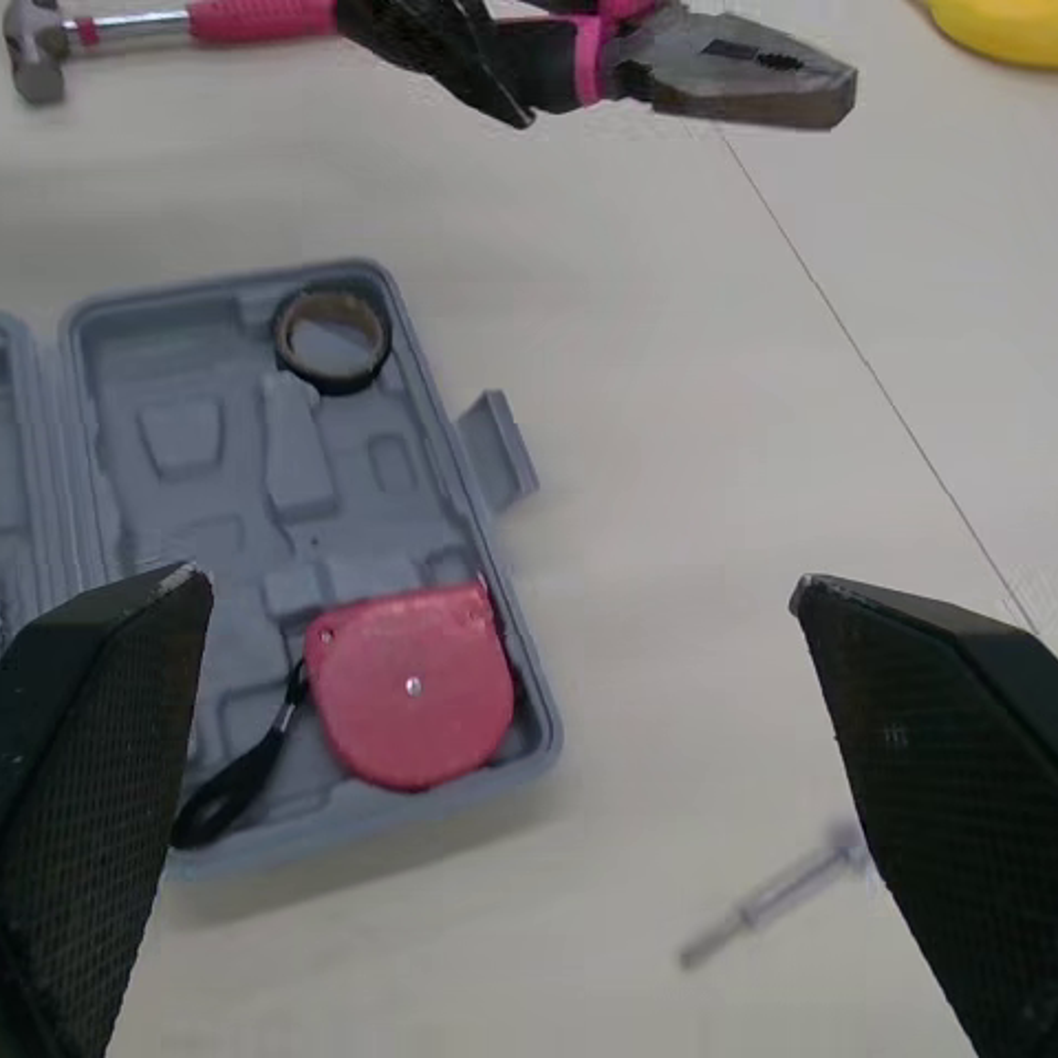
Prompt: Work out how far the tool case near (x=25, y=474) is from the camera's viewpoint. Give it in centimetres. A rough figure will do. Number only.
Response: 27

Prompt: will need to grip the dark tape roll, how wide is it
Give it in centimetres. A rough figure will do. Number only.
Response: 4

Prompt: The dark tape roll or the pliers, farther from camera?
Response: dark tape roll

